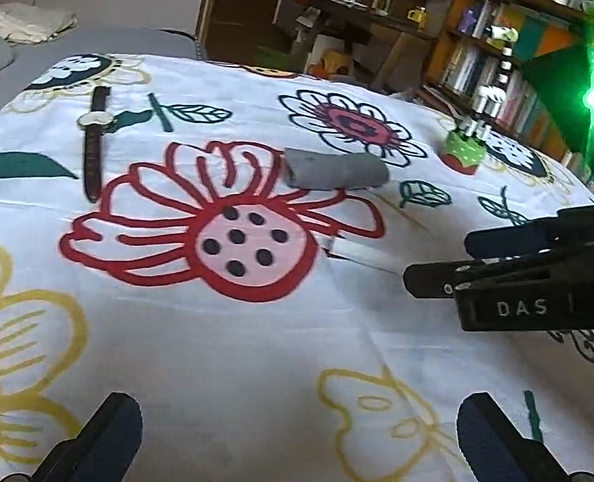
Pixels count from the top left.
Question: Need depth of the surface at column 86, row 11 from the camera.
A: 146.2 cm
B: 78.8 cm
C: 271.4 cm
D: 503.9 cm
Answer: C: 271.4 cm

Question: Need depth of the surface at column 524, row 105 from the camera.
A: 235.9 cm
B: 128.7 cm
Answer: B: 128.7 cm

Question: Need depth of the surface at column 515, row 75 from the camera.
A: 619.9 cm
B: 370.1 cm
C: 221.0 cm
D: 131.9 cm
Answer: D: 131.9 cm

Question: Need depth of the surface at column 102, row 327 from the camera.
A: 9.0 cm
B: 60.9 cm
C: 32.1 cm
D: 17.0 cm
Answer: D: 17.0 cm

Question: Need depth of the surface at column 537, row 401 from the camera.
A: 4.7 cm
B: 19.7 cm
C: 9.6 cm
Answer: B: 19.7 cm

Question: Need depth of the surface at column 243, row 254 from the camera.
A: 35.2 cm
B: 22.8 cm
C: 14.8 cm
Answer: B: 22.8 cm

